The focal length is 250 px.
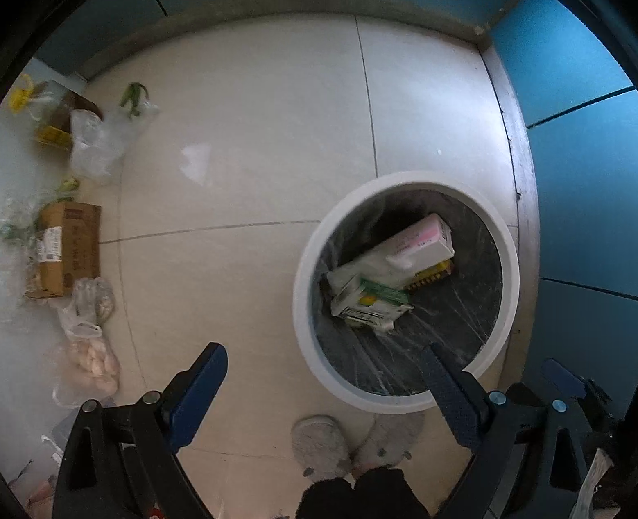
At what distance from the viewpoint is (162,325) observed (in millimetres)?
444

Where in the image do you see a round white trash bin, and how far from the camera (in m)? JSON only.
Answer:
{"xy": [306, 282], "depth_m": 0.213}

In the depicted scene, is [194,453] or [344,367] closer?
[344,367]

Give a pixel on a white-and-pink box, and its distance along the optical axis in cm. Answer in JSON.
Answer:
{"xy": [423, 243], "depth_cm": 26.3}

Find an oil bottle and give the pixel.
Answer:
(54,114)

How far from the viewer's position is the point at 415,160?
44.0 cm

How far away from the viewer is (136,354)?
0.446 meters

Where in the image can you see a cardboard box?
(69, 249)

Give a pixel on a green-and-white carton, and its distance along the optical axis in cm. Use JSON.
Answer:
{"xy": [372, 304], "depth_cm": 32.2}

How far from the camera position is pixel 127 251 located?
1.410 feet

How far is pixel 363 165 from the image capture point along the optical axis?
43.8 centimetres

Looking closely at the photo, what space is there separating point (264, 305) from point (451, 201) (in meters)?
0.357

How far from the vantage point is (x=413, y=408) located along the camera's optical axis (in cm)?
20.9

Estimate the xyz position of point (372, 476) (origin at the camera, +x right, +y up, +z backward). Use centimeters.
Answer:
(11.9, -48.3, -39.0)

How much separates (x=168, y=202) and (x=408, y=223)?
0.443 m

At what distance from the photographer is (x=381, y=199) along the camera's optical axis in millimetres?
225

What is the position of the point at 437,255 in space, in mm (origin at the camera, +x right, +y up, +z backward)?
(134, 5, -260)

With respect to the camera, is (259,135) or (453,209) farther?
(259,135)

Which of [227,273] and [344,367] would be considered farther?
[227,273]

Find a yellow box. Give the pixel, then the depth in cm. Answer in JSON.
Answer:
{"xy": [431, 276], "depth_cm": 32.3}

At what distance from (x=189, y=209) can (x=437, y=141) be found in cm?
52.1

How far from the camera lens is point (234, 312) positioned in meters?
0.448

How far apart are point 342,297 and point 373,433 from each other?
1.329 feet
